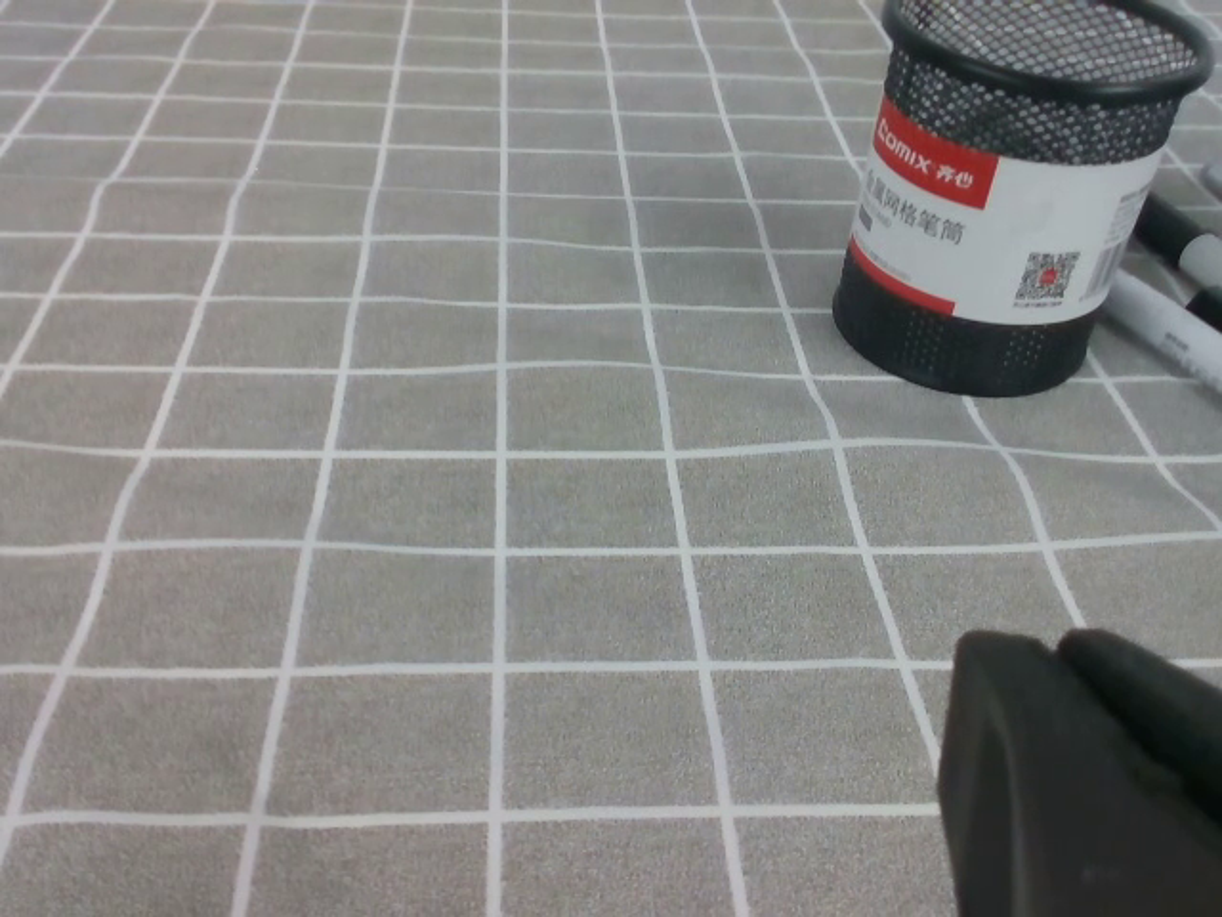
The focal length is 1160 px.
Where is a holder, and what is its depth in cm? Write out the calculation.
Pixel: (1016, 182)
Edge pixels: (868, 165), (1141, 212)
Apparent size = sqrt((1141 - 868)^2 + (212 - 165)^2) = 277 px
Real size: about 7.4 cm
Depth = focal length * real size / apparent size = 1160 * 7.4 / 277 = 31.0 cm
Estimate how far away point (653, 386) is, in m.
0.350
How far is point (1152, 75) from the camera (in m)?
0.287
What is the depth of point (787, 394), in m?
0.345
